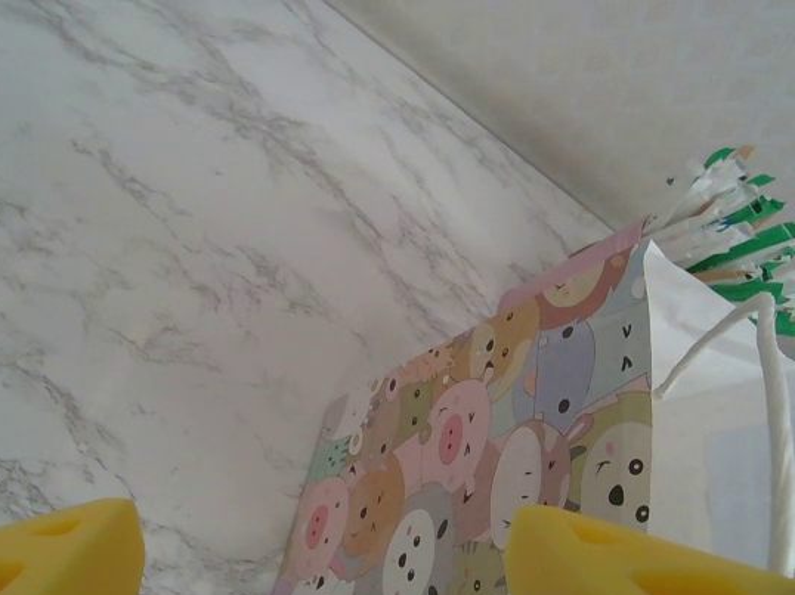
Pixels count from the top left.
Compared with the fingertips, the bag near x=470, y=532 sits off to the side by 6 centimetres to the right.
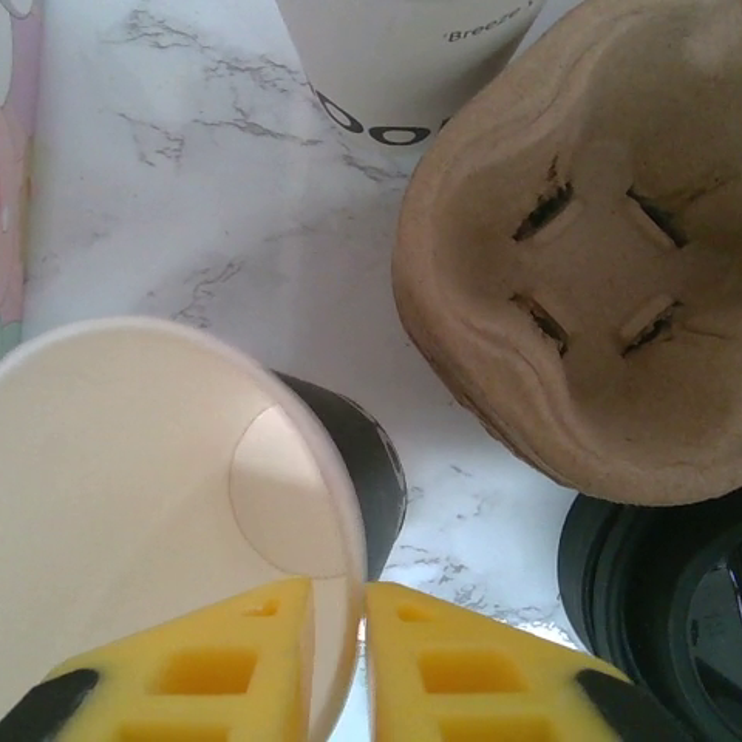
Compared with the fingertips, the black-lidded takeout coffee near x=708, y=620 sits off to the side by 9 centimetres to the right.
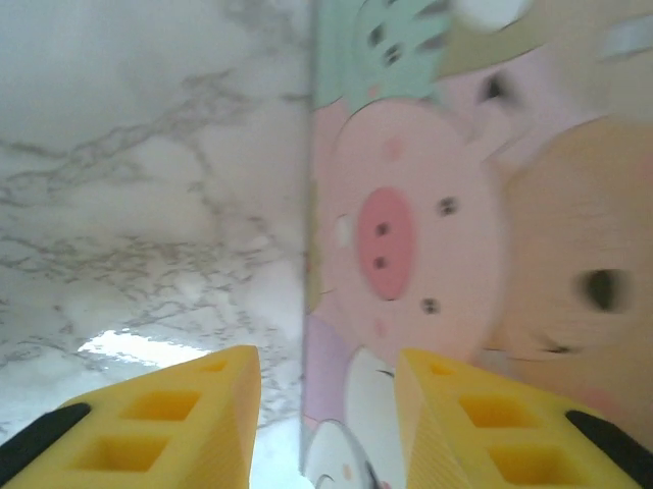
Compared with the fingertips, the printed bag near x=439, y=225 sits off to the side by 2 centimetres to the right.
